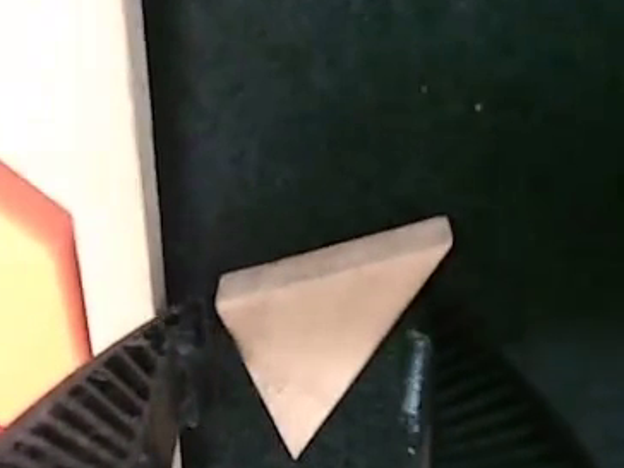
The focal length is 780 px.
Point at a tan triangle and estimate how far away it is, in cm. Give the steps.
Location: (324, 312)
Opposite edges: (267, 263), (379, 345)
Apparent size = √((379 - 267)² + (345 - 263)²) = 139 px
Physical size ≈ 2.1 cm
Distance = focal length × physical size / apparent size = 780 × 2.1 / 139 = 11.8 cm
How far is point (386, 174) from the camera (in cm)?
11.2
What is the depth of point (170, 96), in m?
0.107
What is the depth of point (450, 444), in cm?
9.5
